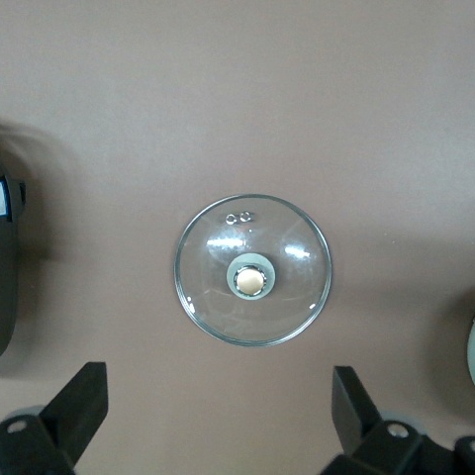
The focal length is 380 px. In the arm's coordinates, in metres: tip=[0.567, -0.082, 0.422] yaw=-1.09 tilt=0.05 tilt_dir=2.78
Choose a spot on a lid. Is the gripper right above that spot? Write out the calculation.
Lid: at (253, 264)
Going straight down, the gripper lands at: (248, 248)
Offset right in the image ≈ 0.008 m
Offset up in the image ≈ -0.018 m
Image right, in the arm's axes = (cos(yaw), sin(yaw)) = (cos(-1.09), sin(-1.09)) = (0.462, -0.887)
Image up, in the arm's axes = (-sin(yaw), cos(yaw)) = (0.887, 0.462)
Move = offset right × image right + offset up × image up = 0.008 × (0.462, -0.887) + (-0.018) × (0.887, 0.462) = (-0.012, -0.015) m
Goal = tip + move = (0.567, -0.082) + (-0.012, -0.015) = (0.555, -0.097) m
Length of the move = √((-0.012)² + (-0.015)²) = 0.019 m
Lined up (within 0.02 m)? 0.019 < 0.02, so yes
